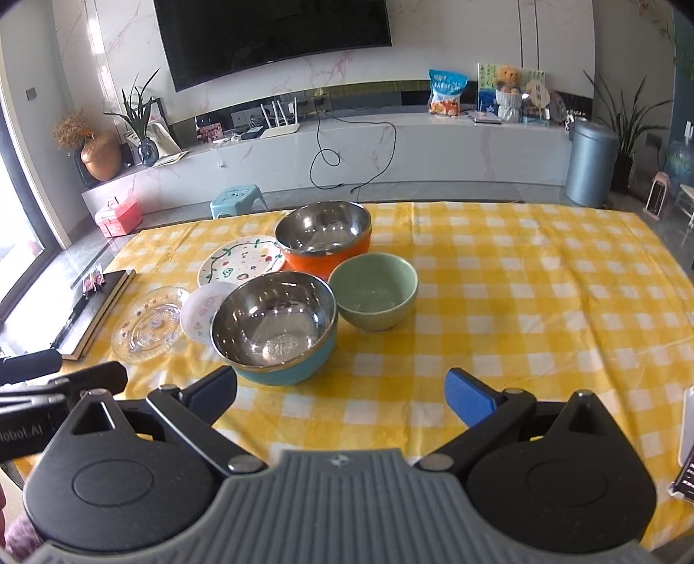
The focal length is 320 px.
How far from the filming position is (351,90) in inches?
58.15

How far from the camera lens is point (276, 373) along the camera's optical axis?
0.27 metres

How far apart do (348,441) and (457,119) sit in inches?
60.65

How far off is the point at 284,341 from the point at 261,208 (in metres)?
1.23

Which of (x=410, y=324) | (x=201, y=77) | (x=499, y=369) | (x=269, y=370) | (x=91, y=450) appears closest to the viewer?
(x=91, y=450)

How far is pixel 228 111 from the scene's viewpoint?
5.272ft

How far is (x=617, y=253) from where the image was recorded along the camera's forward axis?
1.279 feet

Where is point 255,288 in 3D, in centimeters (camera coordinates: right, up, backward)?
(-9.2, 0.4, -34.0)

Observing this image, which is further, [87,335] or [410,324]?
[87,335]

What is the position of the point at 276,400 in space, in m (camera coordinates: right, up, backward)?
(-0.066, -0.109, -0.312)

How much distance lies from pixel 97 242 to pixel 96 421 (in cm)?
230.2

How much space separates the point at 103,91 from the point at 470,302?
8.178ft

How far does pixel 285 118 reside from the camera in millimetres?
1541

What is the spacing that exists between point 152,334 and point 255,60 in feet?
5.04

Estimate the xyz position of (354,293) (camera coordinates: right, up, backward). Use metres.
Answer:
(0.014, -0.001, -0.378)

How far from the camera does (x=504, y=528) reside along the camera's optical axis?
0.119ft

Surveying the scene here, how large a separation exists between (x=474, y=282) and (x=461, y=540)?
394 mm

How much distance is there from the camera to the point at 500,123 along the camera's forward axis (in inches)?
50.11

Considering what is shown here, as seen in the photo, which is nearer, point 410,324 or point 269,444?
point 269,444

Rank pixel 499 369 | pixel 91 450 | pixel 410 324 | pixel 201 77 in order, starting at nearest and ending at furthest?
pixel 91 450
pixel 499 369
pixel 410 324
pixel 201 77

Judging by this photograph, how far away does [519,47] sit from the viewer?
1.12 metres

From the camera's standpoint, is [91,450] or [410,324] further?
[410,324]

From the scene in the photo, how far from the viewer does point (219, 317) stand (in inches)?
12.47
